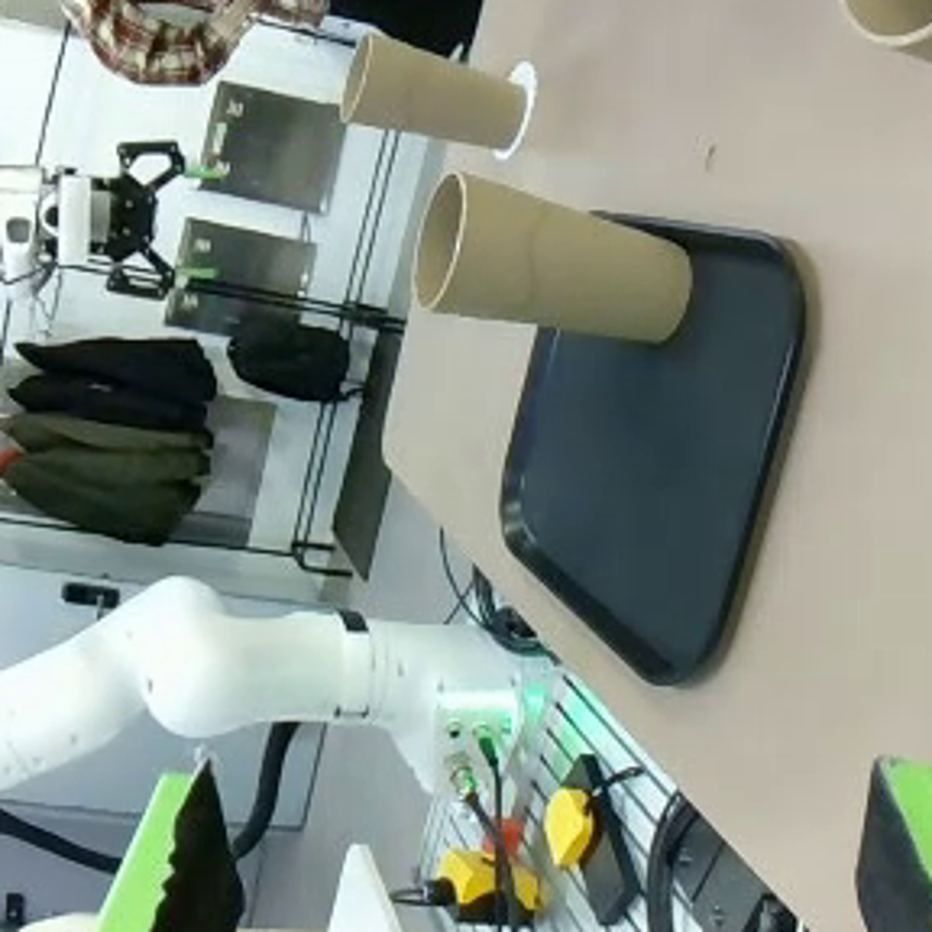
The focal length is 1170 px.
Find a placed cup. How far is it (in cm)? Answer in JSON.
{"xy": [516, 257], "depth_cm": 66.0}
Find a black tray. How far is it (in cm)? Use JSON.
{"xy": [645, 444], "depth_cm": 74.5}
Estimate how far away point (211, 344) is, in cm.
441.1
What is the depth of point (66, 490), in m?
4.122
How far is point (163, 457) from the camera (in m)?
4.187
